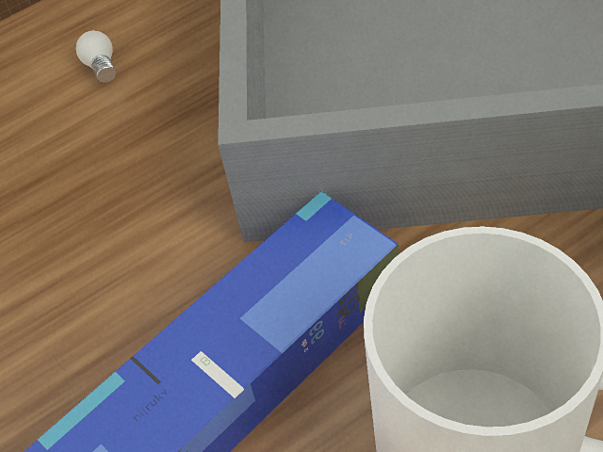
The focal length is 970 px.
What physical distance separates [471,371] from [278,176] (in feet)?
0.412

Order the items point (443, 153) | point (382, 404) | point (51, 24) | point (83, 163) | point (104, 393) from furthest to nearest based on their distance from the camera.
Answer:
point (51, 24) → point (83, 163) → point (443, 153) → point (104, 393) → point (382, 404)

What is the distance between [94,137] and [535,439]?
1.082 ft

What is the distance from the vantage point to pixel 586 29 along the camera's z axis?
555 millimetres

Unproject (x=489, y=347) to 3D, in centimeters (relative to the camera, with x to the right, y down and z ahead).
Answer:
(8.0, 5.2, 41.4)

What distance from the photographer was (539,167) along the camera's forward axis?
1.493 ft

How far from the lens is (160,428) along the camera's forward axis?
0.394 metres

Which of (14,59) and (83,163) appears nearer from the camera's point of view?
(83,163)

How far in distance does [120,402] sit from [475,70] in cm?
27.7

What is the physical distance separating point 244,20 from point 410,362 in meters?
0.192

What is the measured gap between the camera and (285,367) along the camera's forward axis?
0.420 m

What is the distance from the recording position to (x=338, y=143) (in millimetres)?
436

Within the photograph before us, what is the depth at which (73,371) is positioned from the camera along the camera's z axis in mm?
458

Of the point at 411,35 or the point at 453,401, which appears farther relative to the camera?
the point at 411,35

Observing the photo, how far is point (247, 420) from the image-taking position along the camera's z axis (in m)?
0.420

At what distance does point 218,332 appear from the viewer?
41.9 cm

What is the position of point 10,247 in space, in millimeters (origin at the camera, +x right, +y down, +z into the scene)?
(-153, 11, 508)
